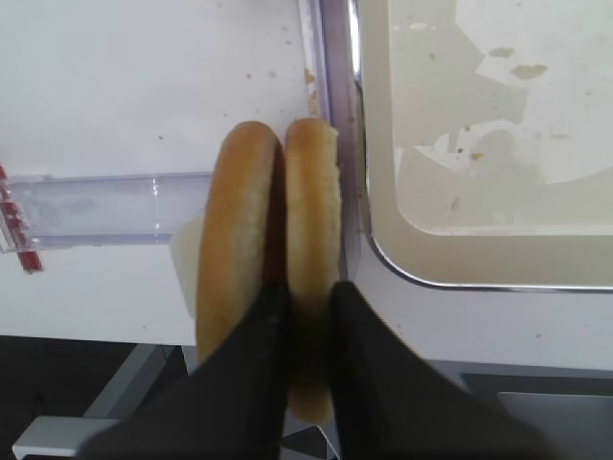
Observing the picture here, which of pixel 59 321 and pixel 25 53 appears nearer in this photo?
pixel 25 53

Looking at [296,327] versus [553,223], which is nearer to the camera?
[296,327]

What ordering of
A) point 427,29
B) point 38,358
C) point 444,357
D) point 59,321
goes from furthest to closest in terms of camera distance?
point 38,358 > point 59,321 > point 444,357 > point 427,29

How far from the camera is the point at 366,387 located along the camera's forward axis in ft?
0.23

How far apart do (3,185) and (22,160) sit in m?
0.02

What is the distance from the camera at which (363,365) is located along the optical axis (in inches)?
3.07

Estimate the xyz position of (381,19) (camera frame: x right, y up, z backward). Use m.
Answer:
(0.026, 0.067, -0.167)

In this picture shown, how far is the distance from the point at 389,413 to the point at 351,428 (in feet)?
0.07

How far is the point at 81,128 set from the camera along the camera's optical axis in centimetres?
21.2

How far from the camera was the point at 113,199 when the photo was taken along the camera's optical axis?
22.4 centimetres

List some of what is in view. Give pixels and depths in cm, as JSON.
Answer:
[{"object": "tray", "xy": [497, 144], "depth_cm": 17.7}]

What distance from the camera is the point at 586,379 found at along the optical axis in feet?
1.42

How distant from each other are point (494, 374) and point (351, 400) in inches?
16.95

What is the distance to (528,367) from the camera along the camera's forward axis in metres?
0.22

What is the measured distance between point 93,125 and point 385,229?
0.447 ft

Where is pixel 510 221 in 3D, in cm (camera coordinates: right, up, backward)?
(8.2, -0.6, -18.9)

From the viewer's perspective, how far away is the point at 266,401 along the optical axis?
0.229ft

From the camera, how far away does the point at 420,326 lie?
0.729 feet
